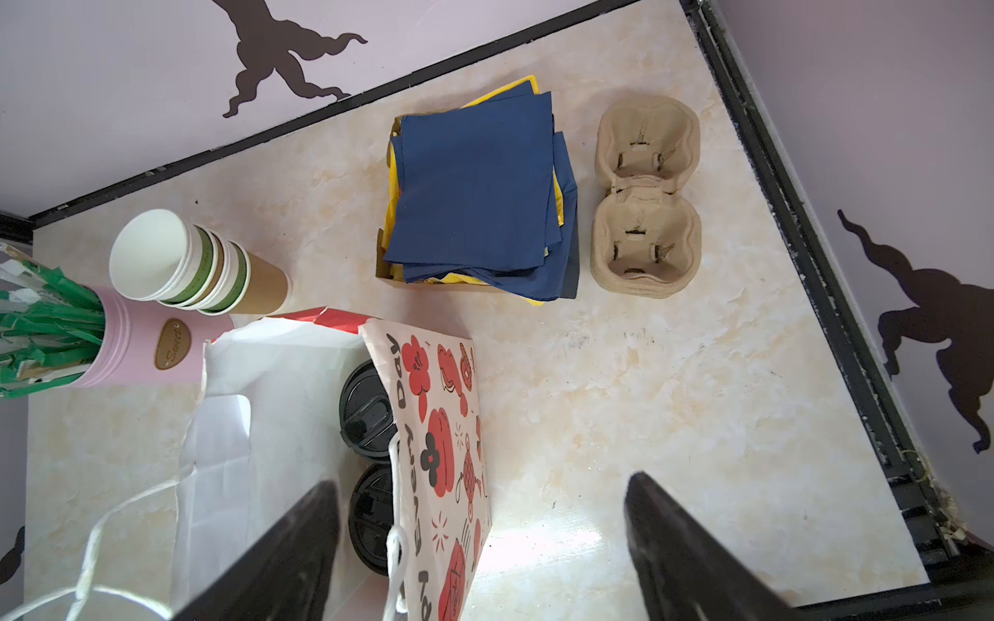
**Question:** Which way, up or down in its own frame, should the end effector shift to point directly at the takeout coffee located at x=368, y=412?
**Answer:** In the tool frame, the vertical direction toward the takeout coffee located at x=368, y=412 is down.

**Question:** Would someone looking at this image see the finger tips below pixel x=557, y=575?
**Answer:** No.

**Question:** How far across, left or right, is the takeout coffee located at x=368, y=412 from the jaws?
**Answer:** The side-to-side move that centers the gripper on the takeout coffee located at x=368, y=412 is 98 mm to the left.

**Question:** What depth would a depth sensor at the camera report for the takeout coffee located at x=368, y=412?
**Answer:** The estimated depth of the takeout coffee located at x=368, y=412 from the camera is 307 mm.

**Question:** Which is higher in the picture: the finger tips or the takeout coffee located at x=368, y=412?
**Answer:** In the picture, the takeout coffee located at x=368, y=412 appears higher than the finger tips.

